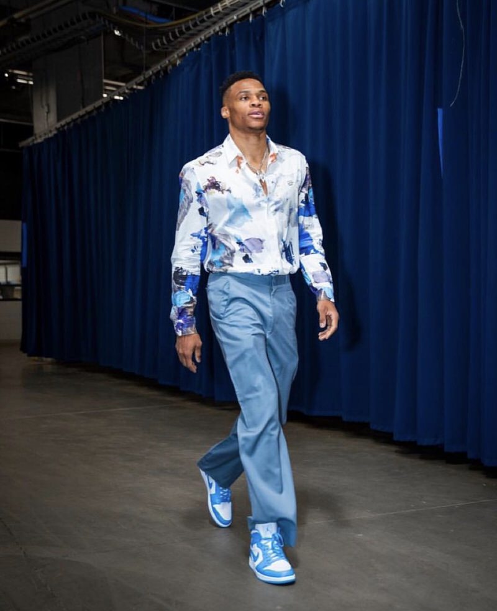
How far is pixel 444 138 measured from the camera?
3199 mm

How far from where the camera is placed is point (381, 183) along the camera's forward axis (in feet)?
11.8

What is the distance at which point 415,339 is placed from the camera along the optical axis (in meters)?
3.43

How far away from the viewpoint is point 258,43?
4477mm

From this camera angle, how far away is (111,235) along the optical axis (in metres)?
6.48

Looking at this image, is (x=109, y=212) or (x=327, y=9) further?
(x=109, y=212)

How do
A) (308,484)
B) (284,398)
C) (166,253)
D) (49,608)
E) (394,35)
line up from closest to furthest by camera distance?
(49,608) → (284,398) → (308,484) → (394,35) → (166,253)

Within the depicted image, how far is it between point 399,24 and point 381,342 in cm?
143

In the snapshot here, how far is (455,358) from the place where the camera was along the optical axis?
3.16 metres

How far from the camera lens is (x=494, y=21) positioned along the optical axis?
2.95 meters

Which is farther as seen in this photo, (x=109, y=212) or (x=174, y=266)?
(x=109, y=212)

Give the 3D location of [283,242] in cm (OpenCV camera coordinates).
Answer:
(10, -18, 223)

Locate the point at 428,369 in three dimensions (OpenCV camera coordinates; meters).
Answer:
(0.75, 0.27, 3.29)

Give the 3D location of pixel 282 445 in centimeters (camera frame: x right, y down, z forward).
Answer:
(9, 36, 202)

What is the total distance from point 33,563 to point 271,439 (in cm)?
73

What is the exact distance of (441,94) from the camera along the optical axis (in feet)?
10.8

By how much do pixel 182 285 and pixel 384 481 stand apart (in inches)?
49.1

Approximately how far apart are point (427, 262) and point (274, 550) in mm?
1678

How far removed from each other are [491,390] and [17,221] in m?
10.2

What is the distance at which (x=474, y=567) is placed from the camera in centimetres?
204

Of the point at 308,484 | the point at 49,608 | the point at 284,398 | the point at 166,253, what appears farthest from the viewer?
the point at 166,253

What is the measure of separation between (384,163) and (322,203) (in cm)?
48
